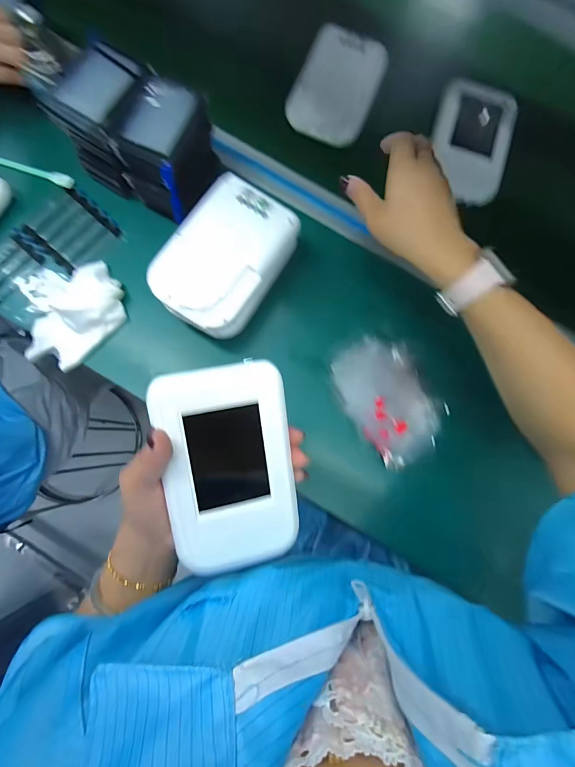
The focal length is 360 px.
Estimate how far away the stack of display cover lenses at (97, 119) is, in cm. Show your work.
Opposite edges: (101, 42), (101, 184)
Physical size ≈ 15.1 cm
Apparent size = 184 - 42 = 142 px
Distance from the camera = focal length · physical size / apparent size = 360 · 15.1 / 142 = 38.3 cm
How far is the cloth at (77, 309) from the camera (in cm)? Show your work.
Opposite edges: (30, 330), (126, 316)
Physical size ≈ 11.1 cm
Apparent size = √((126 - 30)² + (330 - 316)²) = 97 px
Distance from the camera = focal length · physical size / apparent size = 360 · 11.1 / 97 = 41.2 cm
